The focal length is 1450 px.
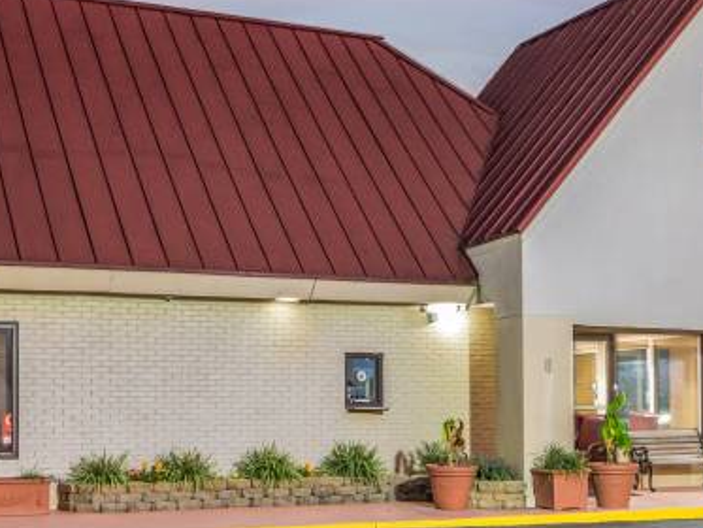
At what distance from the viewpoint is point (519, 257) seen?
24663mm

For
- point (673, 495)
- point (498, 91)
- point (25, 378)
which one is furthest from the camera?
point (498, 91)

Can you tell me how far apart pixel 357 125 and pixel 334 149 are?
4.06 feet

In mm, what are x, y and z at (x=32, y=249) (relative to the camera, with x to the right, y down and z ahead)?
(-4863, -223, 22167)

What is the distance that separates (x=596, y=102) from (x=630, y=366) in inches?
313

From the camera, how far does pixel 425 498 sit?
24.8 metres

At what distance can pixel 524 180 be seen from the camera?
26.3 m

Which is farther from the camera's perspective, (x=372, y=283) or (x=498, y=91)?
(x=498, y=91)

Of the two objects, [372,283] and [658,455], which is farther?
[658,455]

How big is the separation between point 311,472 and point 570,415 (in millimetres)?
4488

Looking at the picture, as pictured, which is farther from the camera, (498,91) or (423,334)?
(498,91)

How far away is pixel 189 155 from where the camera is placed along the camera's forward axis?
2563 cm

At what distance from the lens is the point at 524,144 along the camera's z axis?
1107 inches

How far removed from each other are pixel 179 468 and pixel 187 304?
2667mm

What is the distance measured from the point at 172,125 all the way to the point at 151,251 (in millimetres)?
3797

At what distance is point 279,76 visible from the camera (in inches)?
1135

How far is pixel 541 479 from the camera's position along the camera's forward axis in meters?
24.0

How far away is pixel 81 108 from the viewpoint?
2551 centimetres

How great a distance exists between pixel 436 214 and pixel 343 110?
3.30 m

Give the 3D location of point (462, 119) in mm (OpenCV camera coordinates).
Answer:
(2333, -3033, 30361)

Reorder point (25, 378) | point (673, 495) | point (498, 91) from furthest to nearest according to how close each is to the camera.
point (498, 91) → point (673, 495) → point (25, 378)

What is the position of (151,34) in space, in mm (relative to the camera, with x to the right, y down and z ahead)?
(-3900, -4468, 28061)

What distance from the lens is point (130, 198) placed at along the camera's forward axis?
2398 centimetres
